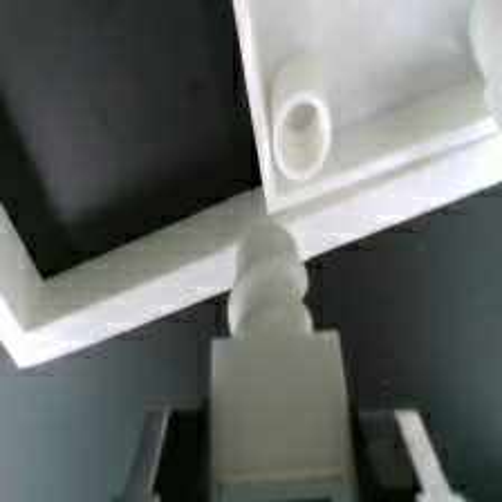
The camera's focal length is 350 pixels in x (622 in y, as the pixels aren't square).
For this image, determine the depth of the round corner socket at column 301, row 128. (in inches) Reply in plain English.
Answer: From the viewpoint of this photo, the round corner socket at column 301, row 128 is 9 inches away.
